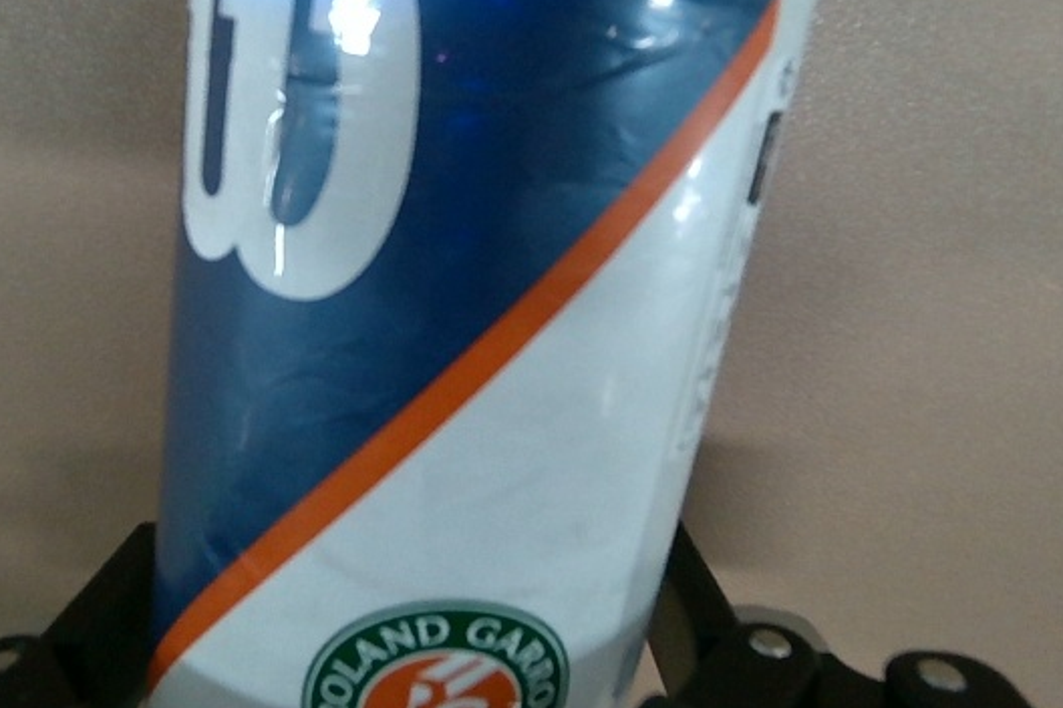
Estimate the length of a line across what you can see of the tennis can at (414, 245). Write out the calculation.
Real size ≈ 7.1 cm
Edge pixels: (181, 232), (744, 265)
Apparent size = sqrt((744 - 181)^2 + (265 - 232)^2) = 564 px
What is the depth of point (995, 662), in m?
0.17
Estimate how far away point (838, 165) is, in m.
0.14
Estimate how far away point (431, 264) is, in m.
0.08
